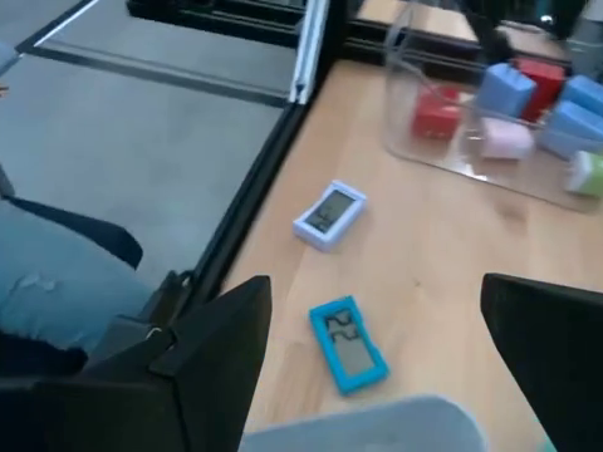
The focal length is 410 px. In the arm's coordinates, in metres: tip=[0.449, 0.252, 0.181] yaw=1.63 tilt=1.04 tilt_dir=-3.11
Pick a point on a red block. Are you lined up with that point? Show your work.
Red block: pixel (548, 74)
Going straight down, the gripper lands at: (355, 409)
Error right in the image ≈ 0.207 m
Error up in the image ≈ 0.332 m
Image right, in the arm's axes = (cos(yaw), sin(yaw)) = (cos(1.63), sin(1.63)) = (-0.059, 0.998)
Image up, in the arm's axes = (-sin(yaw), cos(yaw)) = (-0.998, -0.059)
Move = error right × image right + error up × image up = 0.207 × (-0.059, 0.998) + 0.332 × (-0.998, -0.059) = (-0.344, 0.187) m
Goal = tip + move = (0.449, 0.252) + (-0.344, 0.187) = (0.105, 0.439) m
Distance to move = √((-0.344)² + 0.187²) = 0.392 m
Lined up (within 0.02 m)? 0.392 ≥ 0.02, so no
